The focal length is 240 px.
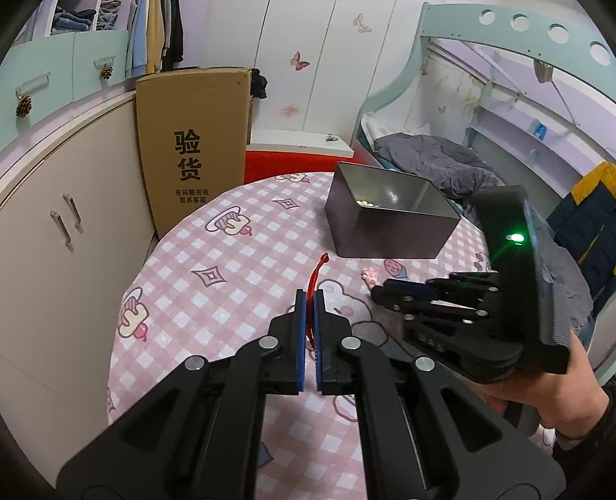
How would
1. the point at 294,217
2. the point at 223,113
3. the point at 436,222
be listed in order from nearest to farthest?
the point at 436,222 < the point at 294,217 < the point at 223,113

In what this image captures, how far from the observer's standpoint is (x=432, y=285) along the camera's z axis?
0.626 feet

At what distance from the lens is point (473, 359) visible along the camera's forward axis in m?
0.090

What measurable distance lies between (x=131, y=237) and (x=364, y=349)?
0.996 m

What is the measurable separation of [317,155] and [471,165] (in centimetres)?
106.5

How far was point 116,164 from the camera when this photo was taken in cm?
58.1

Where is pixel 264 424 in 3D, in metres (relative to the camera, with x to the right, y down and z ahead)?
(-0.030, 0.124, 0.119)

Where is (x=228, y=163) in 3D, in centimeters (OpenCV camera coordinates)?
(-32.6, -29.5, 87.9)

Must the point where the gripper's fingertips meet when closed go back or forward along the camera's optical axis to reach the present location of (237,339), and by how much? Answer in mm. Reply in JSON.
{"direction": "forward", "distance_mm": 33}

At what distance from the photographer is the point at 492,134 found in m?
1.462

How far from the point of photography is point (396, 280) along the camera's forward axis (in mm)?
215

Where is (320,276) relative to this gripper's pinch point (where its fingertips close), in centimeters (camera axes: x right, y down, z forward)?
(1.0, 0.3, 9.6)

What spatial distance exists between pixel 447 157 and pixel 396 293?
1464 mm

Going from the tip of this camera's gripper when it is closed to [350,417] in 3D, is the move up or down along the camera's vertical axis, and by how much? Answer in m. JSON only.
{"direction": "down", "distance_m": 0.093}

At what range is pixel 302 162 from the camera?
51.57 inches

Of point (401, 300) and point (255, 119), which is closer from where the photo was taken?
point (401, 300)

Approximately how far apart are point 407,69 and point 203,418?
1.898 m

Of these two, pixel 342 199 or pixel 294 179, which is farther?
pixel 294 179

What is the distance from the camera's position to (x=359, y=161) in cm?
142.8

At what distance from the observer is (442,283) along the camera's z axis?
7.40 inches

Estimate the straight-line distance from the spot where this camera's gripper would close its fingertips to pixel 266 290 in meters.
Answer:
0.083

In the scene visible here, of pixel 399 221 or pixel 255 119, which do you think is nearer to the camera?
pixel 399 221

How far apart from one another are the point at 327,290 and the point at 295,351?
0.469ft

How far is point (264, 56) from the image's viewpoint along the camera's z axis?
3.672ft

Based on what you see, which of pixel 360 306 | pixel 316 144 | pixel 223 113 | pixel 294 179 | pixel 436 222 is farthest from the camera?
pixel 316 144

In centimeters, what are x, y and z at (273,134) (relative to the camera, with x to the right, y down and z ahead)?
(-23.1, -64.4, 138.5)

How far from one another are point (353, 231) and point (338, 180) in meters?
0.068
